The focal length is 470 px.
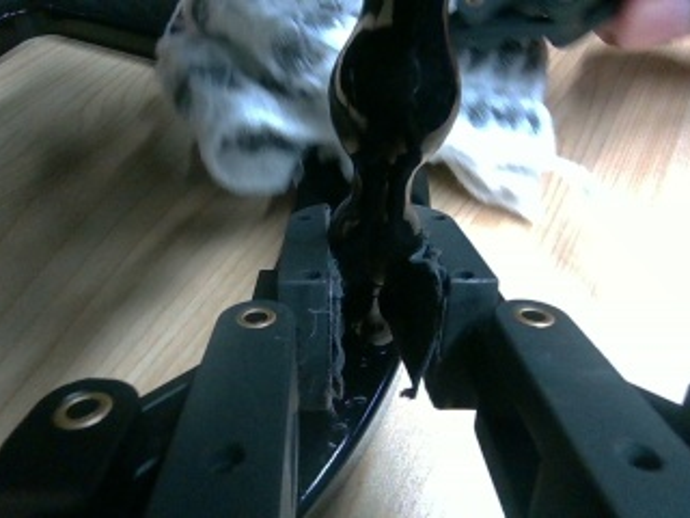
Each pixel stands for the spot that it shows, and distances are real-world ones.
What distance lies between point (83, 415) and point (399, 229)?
56 mm

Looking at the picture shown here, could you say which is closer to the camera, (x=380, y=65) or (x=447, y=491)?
(x=380, y=65)

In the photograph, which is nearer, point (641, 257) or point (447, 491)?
point (447, 491)

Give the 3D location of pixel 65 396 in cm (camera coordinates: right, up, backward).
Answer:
(-3.7, -1.8, -6.0)

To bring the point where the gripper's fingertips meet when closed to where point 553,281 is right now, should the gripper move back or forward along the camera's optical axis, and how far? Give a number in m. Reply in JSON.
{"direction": "forward", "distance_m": 0.032}

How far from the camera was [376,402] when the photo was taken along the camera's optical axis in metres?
0.099

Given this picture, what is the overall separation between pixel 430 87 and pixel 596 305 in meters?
0.103

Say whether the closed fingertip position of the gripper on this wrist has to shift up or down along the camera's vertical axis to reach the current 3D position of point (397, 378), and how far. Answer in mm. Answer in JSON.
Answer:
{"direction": "down", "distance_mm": 25}

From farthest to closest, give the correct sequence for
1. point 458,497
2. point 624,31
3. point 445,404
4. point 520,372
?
point 624,31, point 458,497, point 445,404, point 520,372

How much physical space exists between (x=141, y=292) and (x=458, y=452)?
9.5 centimetres

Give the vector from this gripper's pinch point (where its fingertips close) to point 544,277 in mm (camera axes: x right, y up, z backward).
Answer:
(54, -4, -33)

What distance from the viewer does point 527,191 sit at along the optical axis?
0.158 metres

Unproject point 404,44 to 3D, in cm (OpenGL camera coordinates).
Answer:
(0.8, 2.9, -6.3)

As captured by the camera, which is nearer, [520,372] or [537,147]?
[520,372]

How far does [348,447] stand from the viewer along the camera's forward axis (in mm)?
95

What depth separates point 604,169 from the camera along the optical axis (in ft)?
0.575

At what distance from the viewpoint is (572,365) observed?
0.208ft

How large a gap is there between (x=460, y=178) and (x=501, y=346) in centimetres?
9.9

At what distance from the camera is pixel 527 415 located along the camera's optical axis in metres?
0.061

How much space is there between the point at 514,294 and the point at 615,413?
86mm

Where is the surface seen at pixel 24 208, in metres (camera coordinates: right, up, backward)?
(-0.105, 0.017, -0.151)

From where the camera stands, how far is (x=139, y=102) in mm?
186

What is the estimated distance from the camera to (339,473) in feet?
0.309

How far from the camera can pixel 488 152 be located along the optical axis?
153 millimetres

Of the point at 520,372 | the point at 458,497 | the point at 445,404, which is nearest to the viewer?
the point at 520,372

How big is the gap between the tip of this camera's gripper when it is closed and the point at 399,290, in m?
0.024
